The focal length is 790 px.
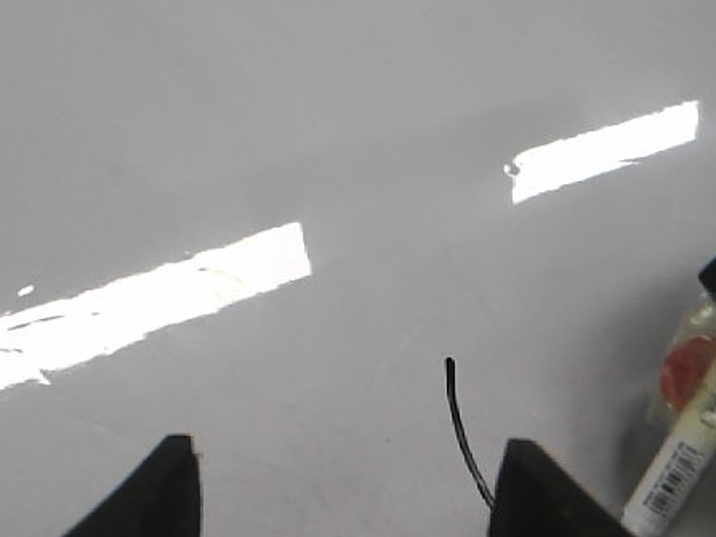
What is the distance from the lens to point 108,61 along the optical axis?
0.30 meters

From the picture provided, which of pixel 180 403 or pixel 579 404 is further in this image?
pixel 579 404

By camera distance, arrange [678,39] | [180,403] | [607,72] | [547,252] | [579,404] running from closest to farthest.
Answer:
[180,403], [579,404], [547,252], [607,72], [678,39]

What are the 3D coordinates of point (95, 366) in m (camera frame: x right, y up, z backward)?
(-0.080, -0.030, -0.241)

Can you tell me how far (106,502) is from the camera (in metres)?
0.09

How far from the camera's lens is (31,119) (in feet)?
0.90

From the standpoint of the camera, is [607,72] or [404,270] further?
[607,72]

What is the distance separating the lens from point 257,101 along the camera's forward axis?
1.029 feet

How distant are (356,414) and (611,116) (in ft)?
0.70

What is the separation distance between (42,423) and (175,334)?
0.157 ft

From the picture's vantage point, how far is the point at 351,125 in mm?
325

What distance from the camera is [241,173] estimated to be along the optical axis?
11.56 inches

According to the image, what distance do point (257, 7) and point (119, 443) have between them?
7.78 inches

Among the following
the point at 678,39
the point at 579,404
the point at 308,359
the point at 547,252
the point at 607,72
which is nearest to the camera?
the point at 308,359

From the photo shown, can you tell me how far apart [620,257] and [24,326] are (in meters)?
0.24

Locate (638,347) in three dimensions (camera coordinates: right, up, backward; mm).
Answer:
(112, -31, -319)

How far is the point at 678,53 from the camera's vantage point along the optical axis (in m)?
0.43

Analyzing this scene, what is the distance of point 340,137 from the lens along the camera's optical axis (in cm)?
32.0

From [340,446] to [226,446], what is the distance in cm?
3.7

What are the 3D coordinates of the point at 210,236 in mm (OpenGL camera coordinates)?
(-52, 11, -277)

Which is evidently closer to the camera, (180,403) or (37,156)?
(180,403)

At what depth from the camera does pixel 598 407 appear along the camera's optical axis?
0.30m

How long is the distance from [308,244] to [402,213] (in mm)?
44
